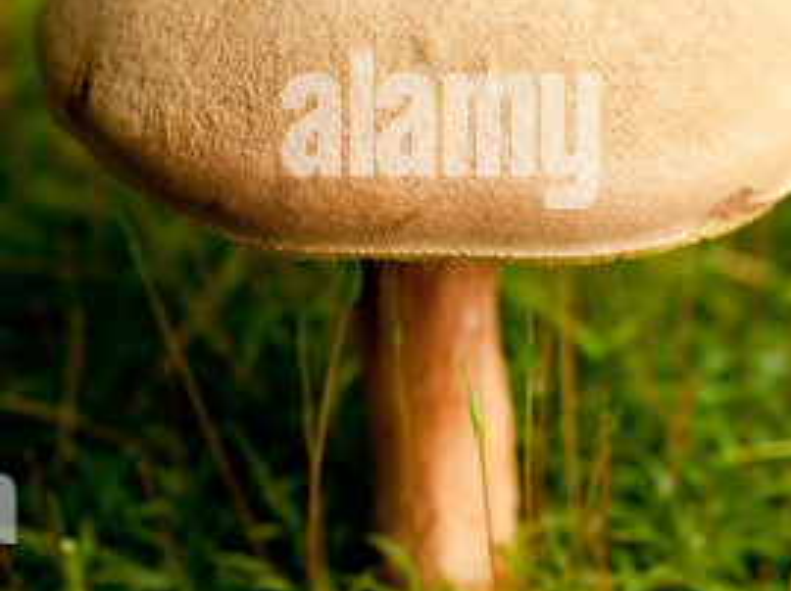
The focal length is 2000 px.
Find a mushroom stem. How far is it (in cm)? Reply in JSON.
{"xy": [439, 416], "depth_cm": 19.2}
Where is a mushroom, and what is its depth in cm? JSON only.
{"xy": [445, 69], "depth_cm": 15.3}
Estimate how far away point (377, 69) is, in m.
0.154
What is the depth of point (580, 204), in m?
0.151
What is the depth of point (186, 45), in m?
0.160
